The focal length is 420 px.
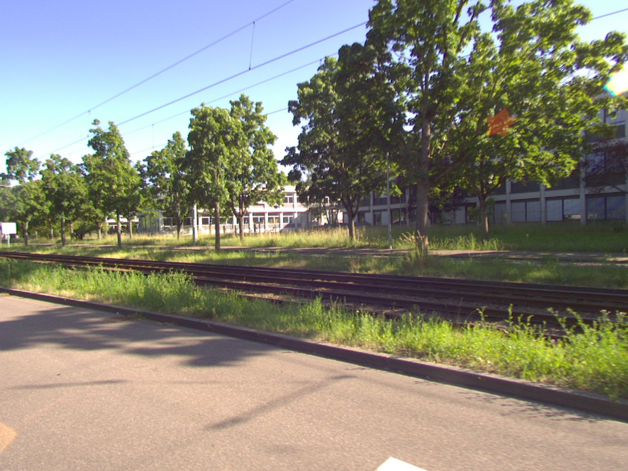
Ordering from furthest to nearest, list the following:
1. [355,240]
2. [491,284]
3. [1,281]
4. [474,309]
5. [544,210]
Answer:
[544,210] → [355,240] → [1,281] → [491,284] → [474,309]

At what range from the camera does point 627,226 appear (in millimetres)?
31675

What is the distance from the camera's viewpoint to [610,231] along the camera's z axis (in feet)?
102

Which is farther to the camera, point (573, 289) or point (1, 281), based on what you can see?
point (1, 281)

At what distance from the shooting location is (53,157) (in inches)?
1491

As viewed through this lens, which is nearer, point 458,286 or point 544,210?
point 458,286

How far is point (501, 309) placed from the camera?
7925 millimetres

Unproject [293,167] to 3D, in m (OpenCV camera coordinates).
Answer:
(-1.64, -5.13, 32.67)

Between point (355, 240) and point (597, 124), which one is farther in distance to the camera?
point (355, 240)

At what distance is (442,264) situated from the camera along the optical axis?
1448 centimetres

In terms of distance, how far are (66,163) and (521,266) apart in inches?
1538

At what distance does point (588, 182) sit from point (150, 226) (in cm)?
6690

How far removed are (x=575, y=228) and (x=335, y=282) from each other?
89.5 ft

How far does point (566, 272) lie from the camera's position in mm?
11287

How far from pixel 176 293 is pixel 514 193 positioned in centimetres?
4480

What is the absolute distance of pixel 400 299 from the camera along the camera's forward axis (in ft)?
32.6

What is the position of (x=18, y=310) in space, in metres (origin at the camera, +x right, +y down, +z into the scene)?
(-6.25, 1.54, 8.59)

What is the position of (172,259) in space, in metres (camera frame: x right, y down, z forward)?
(-7.82, 1.27, 22.85)

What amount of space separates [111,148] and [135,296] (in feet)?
82.8

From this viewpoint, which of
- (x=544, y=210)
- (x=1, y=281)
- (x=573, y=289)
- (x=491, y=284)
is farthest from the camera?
(x=544, y=210)

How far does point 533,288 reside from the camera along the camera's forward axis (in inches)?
435

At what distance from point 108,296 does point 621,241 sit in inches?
1094

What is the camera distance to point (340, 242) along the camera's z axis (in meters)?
33.9
